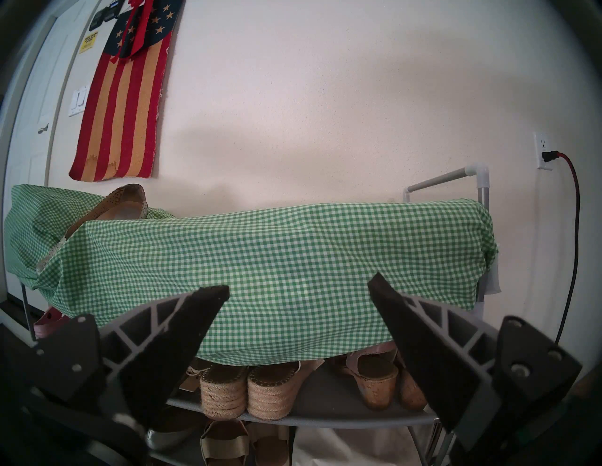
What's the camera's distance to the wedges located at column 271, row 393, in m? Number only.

0.279

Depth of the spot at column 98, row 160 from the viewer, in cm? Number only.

64.1

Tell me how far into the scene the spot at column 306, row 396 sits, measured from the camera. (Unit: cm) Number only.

32.0

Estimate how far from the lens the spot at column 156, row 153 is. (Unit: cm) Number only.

62.4

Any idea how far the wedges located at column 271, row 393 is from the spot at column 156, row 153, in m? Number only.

0.670

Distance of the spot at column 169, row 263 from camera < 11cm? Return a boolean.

false

